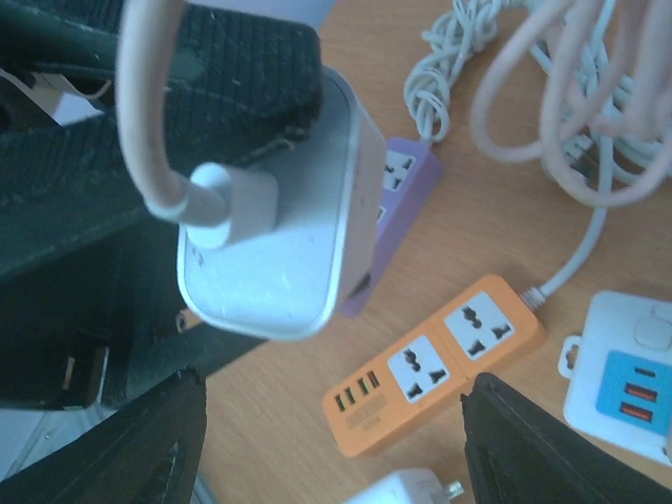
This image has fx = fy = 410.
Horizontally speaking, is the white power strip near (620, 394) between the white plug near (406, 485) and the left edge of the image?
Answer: no
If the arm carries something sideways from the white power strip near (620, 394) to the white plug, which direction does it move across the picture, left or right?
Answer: left
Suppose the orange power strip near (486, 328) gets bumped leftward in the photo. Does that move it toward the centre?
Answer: yes
